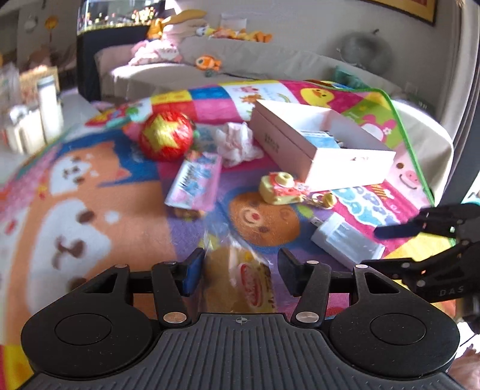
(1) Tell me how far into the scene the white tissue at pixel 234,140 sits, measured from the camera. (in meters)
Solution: About 0.290 m
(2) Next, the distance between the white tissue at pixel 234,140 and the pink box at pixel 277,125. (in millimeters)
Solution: About 79 mm
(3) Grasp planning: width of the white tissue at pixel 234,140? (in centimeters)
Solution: About 4.9 cm
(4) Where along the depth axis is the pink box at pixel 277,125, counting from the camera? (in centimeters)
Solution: About 32.3 cm
